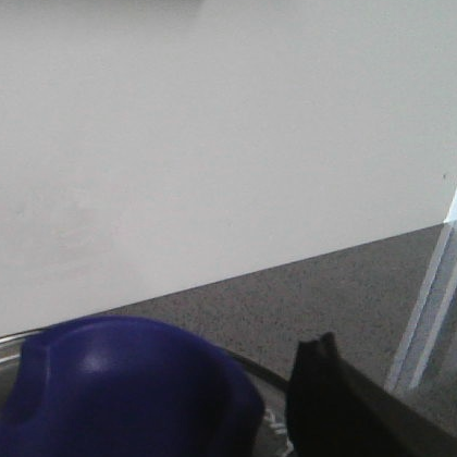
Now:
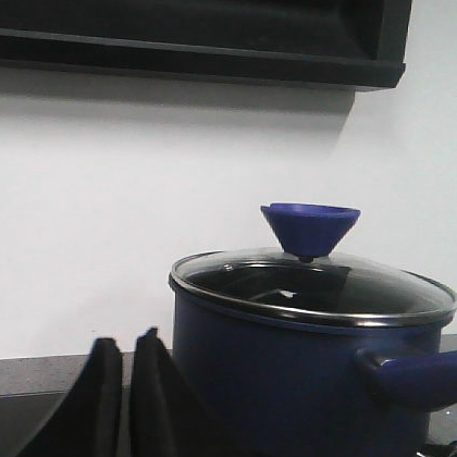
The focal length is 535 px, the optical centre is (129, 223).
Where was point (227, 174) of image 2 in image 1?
[22, 69]
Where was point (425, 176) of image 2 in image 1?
[320, 60]
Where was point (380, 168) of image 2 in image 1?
[262, 49]
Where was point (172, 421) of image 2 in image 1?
on the gripper
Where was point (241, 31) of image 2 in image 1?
out of view
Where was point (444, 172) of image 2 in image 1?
[343, 53]
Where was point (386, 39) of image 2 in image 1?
out of view
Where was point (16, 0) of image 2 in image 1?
out of view
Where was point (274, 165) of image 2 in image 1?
[104, 51]
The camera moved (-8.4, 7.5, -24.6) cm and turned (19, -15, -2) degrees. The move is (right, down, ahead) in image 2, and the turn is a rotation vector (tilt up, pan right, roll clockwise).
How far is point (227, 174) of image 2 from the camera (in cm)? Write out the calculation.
In image 1: (22, 69)
Lens distortion: small
Without the rotation = (22, 69) rotated by (-19, 15, 2) degrees = (168, 251)
Shift in y = 251 − 174 = 77 px
Pixels from centre = 251 − 223 = 28 px
Depth = (focal length × move down − pixels from centre × move ahead) ÷ shift = (535 × 7.5 − 28 × (-24.6)) ÷ 77 = (4012.5 − (-688.8)) ÷ 77 = 4701.3 ÷ 77 = 61.1 cm
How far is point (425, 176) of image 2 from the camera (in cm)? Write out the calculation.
In image 1: (320, 60)
Lens distortion: small
Without the rotation = (320, 60) rotated by (-19, 15, 2) degrees = (489, 244)
Shift in y = 244 − 176 = 68 px
Pixels from centre = 244 − 223 = 21 px
Depth = (focal length × move down − pixels from centre × move ahead) ÷ shift = (535 × 7.5 − 21 × (-24.6)) ÷ 68 = (4012.5 − (-516.6)) ÷ 68 = 4529.1 ÷ 68 = 66.6 cm
